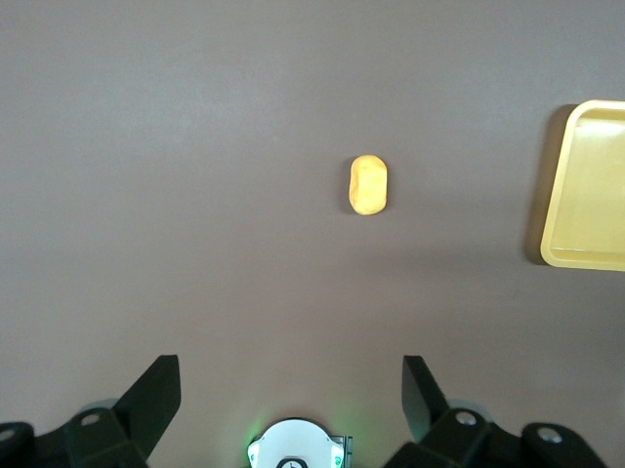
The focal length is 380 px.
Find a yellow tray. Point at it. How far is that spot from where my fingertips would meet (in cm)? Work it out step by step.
Where the fingertips would meet: at (291, 380), depth ≈ 16.4 cm
Yellow tray: at (584, 226), depth ≈ 62.8 cm
Forward = object depth - fingertip depth = 62.8 - 16.4 = 46.4 cm
Right of the fingertips ≈ 46.1 cm
Down from the fingertips ≈ -8.1 cm
Straight-line distance = sqrt(forward^2 + right^2 + down^2) = sqrt(46.4^2 + 46.1^2 + (-8.1)^2) = 65.9 cm
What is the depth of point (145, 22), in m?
0.582
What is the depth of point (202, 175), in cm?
63.4
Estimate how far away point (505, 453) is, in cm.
9.7
